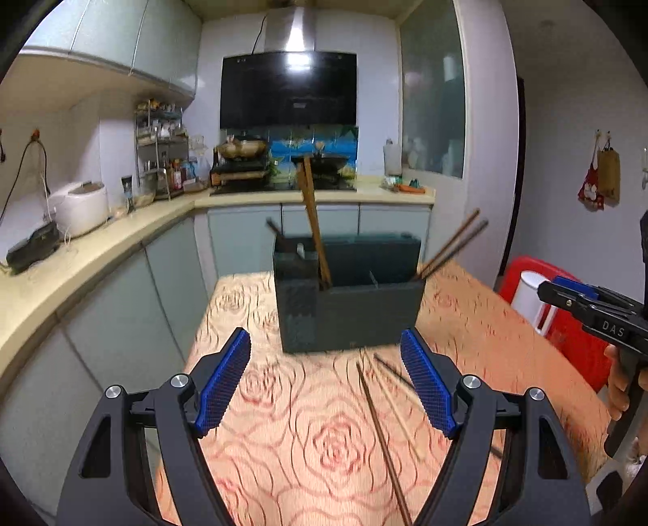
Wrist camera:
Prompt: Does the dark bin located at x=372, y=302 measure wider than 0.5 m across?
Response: No

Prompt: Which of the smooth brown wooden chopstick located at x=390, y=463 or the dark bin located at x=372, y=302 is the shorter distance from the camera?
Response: The smooth brown wooden chopstick

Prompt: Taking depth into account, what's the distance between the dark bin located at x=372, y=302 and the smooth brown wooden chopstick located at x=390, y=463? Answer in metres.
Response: Approximately 0.210 m

